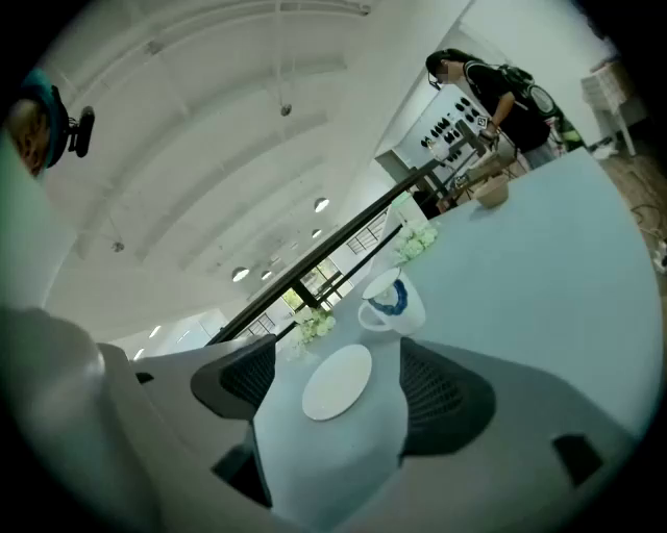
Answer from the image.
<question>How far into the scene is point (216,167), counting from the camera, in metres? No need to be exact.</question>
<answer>2.36 metres</answer>
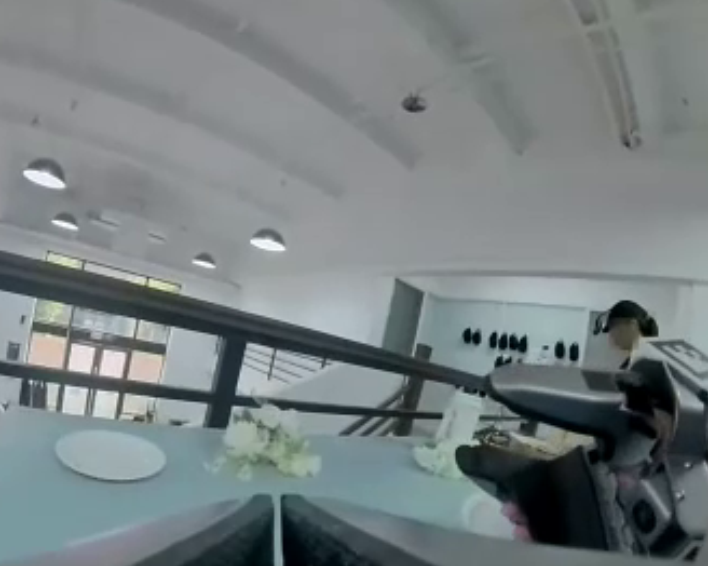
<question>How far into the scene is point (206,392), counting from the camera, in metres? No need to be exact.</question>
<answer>0.73 metres</answer>
